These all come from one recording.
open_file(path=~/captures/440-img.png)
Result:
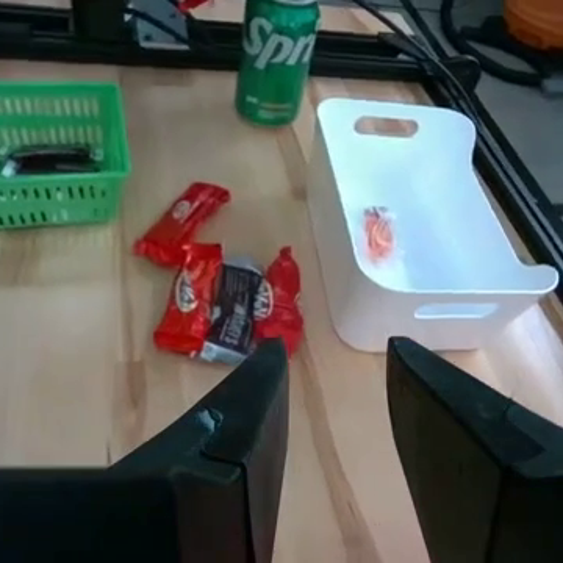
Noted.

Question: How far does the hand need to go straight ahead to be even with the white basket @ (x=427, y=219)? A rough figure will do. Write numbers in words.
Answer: Fourteen inches.

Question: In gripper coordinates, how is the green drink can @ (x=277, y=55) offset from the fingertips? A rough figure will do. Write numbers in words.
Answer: One inch left / three inches up / fifteen inches forward.

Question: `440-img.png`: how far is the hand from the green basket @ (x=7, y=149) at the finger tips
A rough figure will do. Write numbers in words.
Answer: Sixteen inches.

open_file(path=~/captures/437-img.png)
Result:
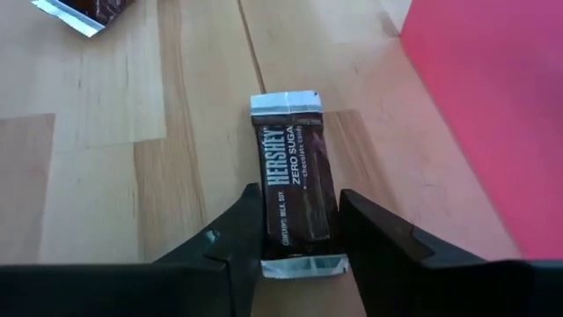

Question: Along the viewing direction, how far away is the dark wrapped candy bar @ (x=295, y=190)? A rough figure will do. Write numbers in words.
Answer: Four inches.

